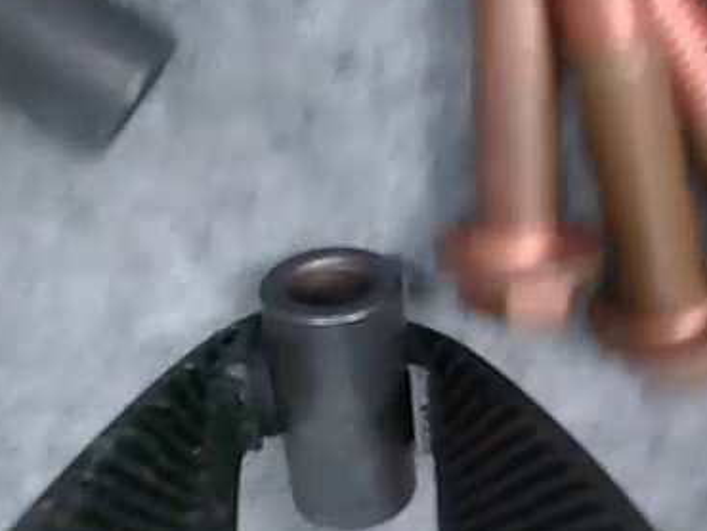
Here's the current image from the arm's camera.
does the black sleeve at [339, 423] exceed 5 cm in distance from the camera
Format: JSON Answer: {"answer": true}
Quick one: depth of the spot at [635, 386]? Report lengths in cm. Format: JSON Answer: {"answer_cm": 13.8}
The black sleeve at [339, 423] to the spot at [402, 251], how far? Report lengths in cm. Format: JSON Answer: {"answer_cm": 2.5}
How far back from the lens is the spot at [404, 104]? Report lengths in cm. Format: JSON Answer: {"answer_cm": 11.1}
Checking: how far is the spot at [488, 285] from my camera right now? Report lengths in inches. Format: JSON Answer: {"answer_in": 4.4}
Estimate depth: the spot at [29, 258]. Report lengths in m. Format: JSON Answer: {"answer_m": 0.120}
